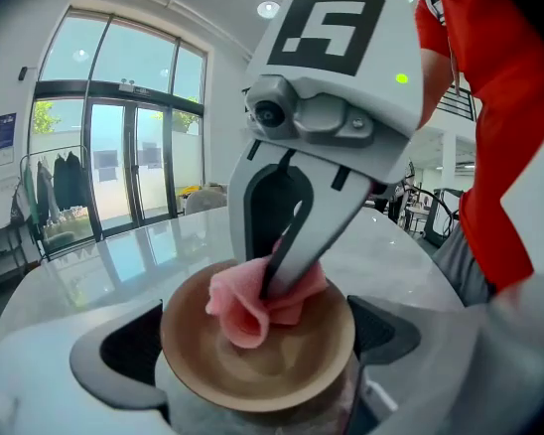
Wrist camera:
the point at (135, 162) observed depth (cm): 218
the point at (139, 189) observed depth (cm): 233
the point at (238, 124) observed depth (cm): 447
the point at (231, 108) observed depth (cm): 405
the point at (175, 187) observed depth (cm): 310
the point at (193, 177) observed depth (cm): 355
